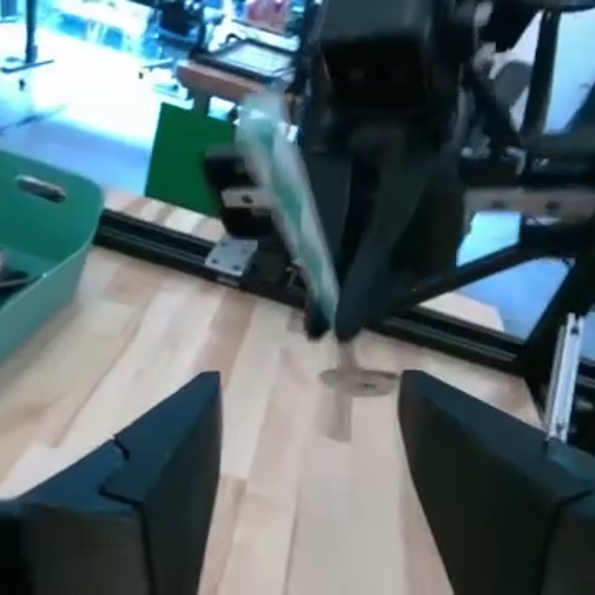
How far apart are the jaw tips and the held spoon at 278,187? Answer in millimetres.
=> 61
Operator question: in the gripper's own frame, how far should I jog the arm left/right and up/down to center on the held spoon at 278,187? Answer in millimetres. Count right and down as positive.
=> (-6, -35)
